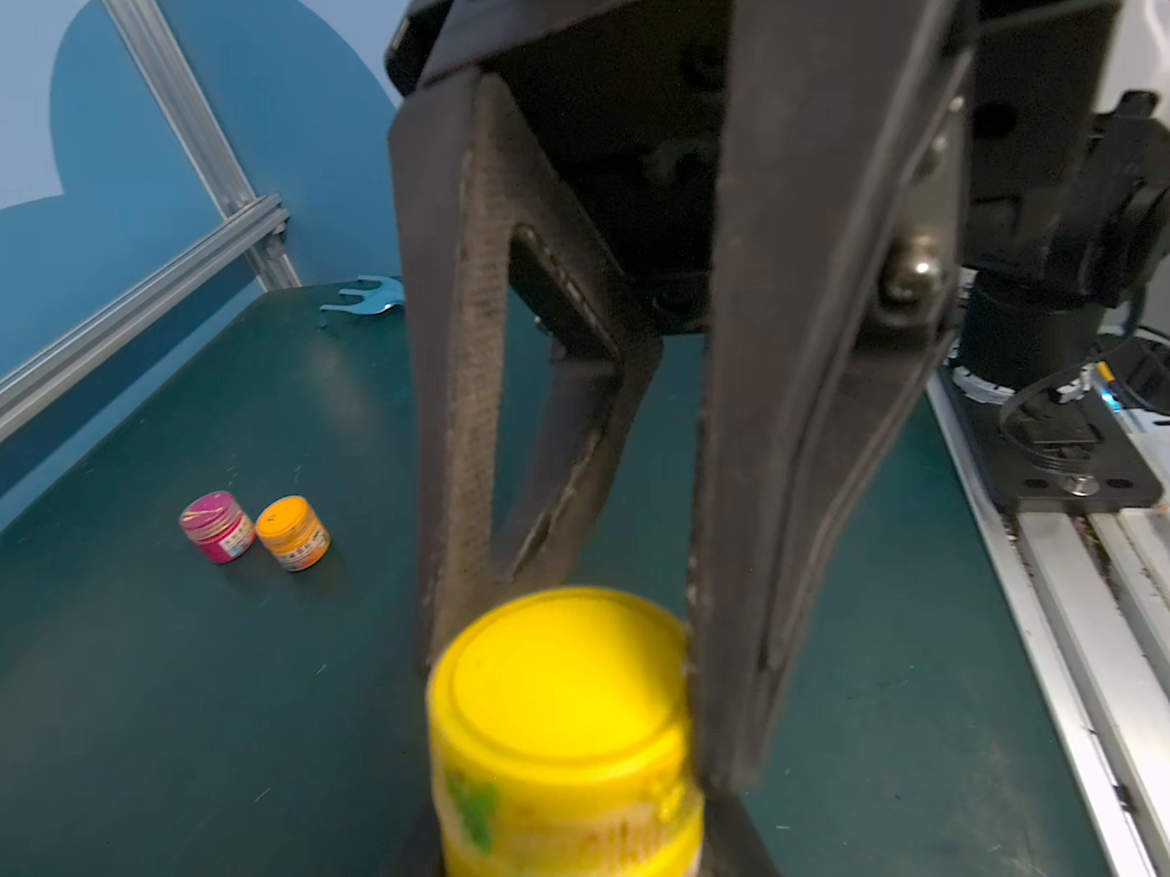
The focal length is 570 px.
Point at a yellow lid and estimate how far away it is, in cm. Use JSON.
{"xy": [282, 519], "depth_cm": 35.0}
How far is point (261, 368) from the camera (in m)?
0.565
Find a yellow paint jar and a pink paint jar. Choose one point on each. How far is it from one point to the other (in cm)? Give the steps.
Yellow paint jar: at (566, 789), depth ≈ 5.9 cm
Pink paint jar: at (218, 526), depth ≈ 36.8 cm
Difference in the image plane ≈ 22.6 cm
Depth difference = 36.8 − 5.9 = 30.9 cm
Distance = √(difference in the image plane² + depth difference²) = √(22.6² + 30.9²) = 38.3 cm
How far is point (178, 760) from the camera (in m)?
0.282
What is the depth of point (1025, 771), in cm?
21.7
